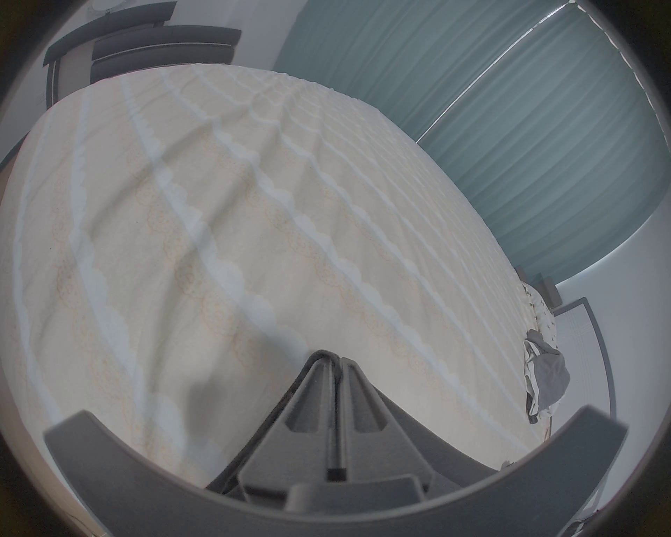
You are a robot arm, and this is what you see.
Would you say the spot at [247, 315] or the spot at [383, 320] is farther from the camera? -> spot at [383, 320]
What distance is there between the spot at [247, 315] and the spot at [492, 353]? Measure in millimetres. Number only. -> 375
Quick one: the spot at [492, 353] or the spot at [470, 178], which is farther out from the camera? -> spot at [470, 178]
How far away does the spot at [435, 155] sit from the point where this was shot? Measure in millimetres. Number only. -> 1097
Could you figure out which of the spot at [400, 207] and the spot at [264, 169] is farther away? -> spot at [400, 207]
